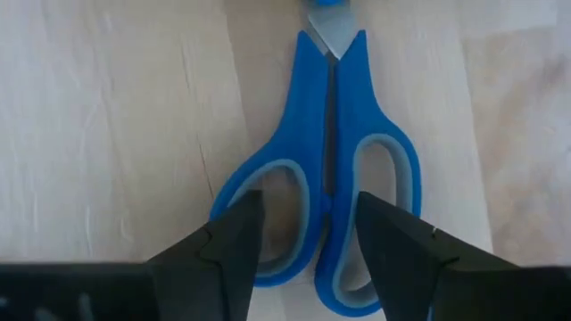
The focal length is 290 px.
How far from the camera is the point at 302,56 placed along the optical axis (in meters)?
0.102

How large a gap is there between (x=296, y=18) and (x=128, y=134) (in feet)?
0.241

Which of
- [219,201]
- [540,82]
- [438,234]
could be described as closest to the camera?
[438,234]

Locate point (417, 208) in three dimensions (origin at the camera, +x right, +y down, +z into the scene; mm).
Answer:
(49, 18, 108)

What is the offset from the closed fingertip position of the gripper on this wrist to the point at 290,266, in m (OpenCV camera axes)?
(-0.008, 0.019, -0.007)

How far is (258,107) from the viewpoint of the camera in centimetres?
10.7

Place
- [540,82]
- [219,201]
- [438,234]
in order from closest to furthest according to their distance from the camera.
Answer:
[438,234], [219,201], [540,82]

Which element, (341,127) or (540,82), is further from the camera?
(540,82)

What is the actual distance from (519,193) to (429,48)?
0.243 feet

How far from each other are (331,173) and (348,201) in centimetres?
1.2

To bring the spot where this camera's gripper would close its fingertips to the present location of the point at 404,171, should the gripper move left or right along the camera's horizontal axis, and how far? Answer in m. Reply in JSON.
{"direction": "right", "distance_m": 0.034}

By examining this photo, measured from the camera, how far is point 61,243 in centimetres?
9.9

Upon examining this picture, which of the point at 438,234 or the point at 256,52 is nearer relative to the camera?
the point at 438,234

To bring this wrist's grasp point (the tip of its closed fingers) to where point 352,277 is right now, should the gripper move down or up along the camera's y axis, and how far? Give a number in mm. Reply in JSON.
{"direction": "down", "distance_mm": 28}

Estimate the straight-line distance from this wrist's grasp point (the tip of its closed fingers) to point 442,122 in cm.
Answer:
6.4

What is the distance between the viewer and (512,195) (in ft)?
0.407

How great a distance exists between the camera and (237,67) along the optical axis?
4.13 inches

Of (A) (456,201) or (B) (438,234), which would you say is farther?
(A) (456,201)

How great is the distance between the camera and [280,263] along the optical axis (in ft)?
0.341

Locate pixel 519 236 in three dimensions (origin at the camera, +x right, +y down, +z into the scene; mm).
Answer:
(103, 34, 125)

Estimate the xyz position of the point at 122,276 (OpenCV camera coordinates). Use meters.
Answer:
(-0.019, 0.014, 0.034)

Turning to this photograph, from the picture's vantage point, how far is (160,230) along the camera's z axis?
0.339 ft

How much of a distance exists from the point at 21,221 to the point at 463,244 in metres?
0.133

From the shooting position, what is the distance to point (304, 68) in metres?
0.102

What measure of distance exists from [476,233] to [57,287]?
0.141 meters

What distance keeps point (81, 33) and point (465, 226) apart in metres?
0.163

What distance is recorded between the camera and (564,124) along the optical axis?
0.126 m
